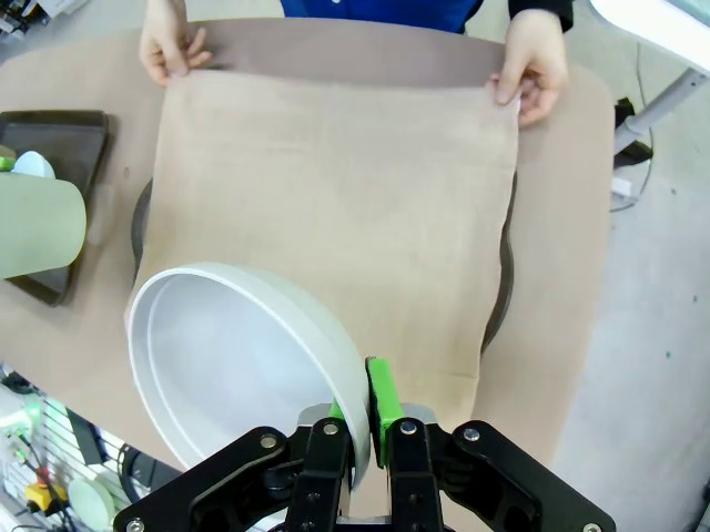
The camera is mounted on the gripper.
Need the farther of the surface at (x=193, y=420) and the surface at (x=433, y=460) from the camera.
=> The surface at (x=193, y=420)
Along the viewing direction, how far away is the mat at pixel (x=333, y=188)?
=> 41.3 cm
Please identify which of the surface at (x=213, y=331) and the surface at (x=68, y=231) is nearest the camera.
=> The surface at (x=213, y=331)
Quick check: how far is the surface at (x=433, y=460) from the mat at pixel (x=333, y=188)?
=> 34.5 cm
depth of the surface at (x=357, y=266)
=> 40.2 cm
